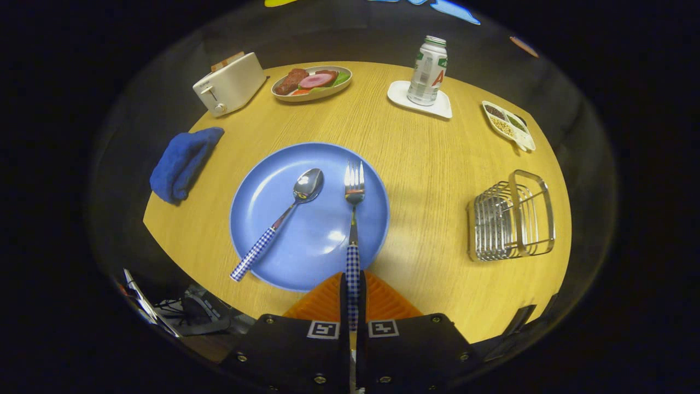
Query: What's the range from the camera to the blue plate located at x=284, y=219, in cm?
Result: 21.4cm
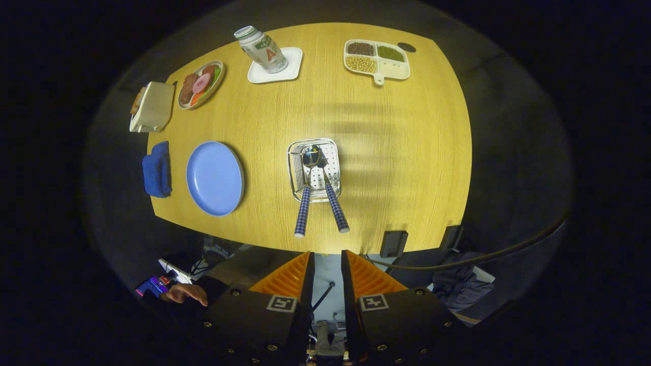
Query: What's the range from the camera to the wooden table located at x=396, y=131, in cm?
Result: 30.6cm
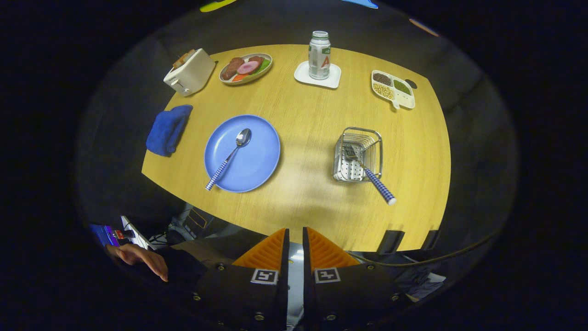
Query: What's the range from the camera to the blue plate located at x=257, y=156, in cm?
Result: 35.3cm
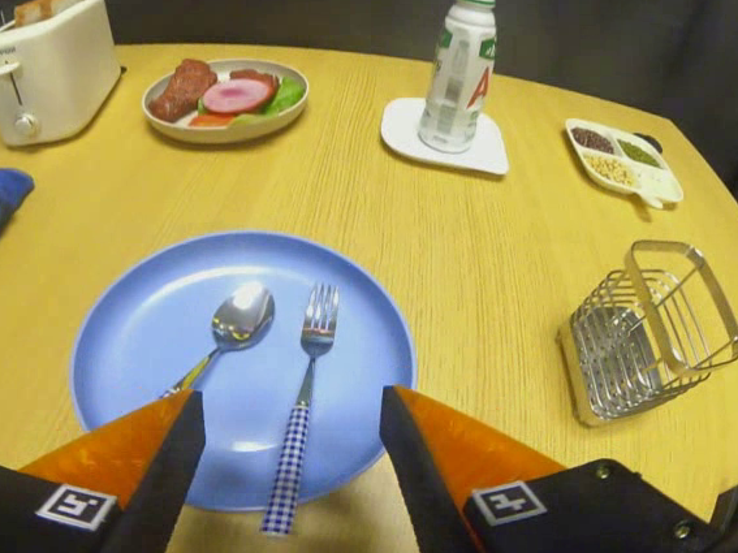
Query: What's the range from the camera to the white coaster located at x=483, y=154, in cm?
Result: 43.9cm
